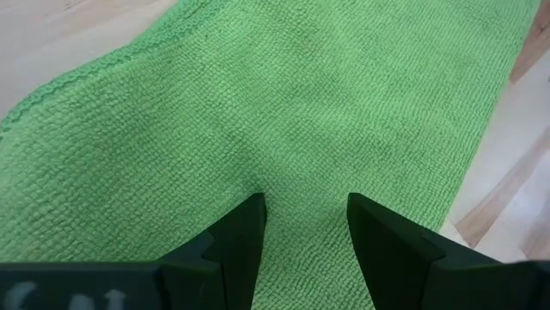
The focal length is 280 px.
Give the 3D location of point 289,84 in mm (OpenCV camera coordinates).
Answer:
(5, -29, 111)

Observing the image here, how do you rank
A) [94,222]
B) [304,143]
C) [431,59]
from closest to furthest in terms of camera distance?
1. [94,222]
2. [304,143]
3. [431,59]

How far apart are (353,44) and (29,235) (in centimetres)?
13.3

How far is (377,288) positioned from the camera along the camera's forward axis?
8.0cm

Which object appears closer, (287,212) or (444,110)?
(287,212)

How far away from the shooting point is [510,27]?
0.469ft

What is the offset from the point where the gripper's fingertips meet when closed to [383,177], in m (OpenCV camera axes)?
(0.033, -0.011, 0.002)

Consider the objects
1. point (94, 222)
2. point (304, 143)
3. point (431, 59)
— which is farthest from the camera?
point (431, 59)

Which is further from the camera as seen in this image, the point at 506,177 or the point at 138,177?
the point at 506,177

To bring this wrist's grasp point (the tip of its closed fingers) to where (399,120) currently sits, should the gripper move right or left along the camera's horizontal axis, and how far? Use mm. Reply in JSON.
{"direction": "right", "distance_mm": 41}

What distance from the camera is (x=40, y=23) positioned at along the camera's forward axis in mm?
88

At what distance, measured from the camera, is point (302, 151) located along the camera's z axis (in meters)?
0.11

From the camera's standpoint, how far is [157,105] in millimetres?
96

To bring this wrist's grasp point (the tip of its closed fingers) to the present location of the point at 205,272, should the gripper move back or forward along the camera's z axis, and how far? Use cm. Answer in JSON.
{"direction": "back", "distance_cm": 6.1}

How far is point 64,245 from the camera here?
0.277 feet

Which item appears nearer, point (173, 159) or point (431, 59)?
point (173, 159)

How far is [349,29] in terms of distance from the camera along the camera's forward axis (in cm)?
12.0

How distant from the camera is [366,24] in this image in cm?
12.3

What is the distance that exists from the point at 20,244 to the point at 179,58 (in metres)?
0.07

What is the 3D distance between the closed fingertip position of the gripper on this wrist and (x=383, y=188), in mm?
33

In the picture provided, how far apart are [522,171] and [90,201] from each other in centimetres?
18.2

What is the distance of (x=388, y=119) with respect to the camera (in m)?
0.12

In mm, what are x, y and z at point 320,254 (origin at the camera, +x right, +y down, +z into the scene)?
(16, 35, 102)

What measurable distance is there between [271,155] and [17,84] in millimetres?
82

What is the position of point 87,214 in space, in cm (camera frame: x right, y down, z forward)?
(-6.0, 1.8, 8.7)

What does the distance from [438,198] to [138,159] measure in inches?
4.53
